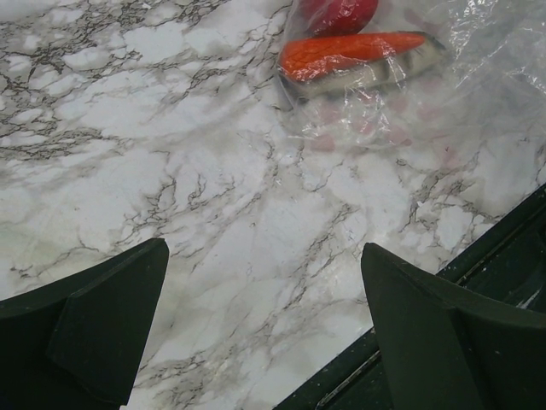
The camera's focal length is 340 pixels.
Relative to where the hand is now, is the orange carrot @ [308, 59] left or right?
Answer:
right
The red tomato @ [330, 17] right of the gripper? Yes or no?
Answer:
Yes.
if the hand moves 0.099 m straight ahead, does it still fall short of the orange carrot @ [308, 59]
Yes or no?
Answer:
Yes.
